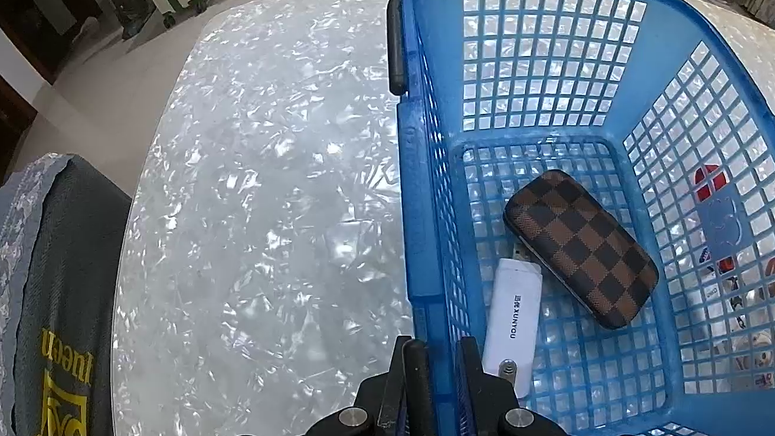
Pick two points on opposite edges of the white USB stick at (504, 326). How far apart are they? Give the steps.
Physical span: about 2.9 cm
Edges: (486, 324), (536, 330)
Span in the image = sqrt((536 - 486)^2 + (330 - 324)^2) = 50 px
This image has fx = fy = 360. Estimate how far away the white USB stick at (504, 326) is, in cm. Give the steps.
Depth = focal length * physical span / span in the image = 360 * 2.9 / 50 = 20.9 cm
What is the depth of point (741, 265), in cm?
14.1
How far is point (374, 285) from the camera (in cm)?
22.6
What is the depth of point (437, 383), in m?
0.088
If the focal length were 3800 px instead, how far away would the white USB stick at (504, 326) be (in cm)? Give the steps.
Depth = focal length * physical span / span in the image = 3800 * 2.9 / 50 = 220.4 cm
